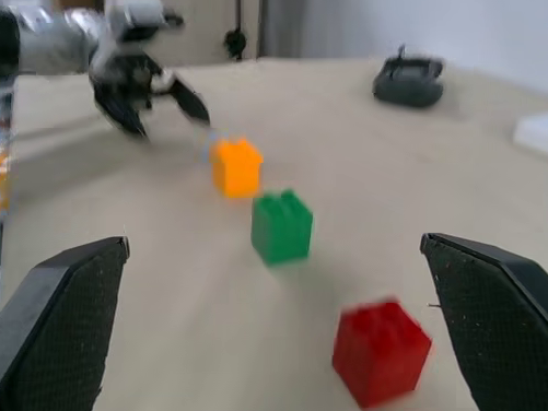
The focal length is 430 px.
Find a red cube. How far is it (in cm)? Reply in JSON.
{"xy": [383, 352], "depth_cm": 19.0}
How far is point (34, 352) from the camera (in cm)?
6.0
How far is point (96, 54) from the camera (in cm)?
41.7
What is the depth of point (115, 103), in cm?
41.2
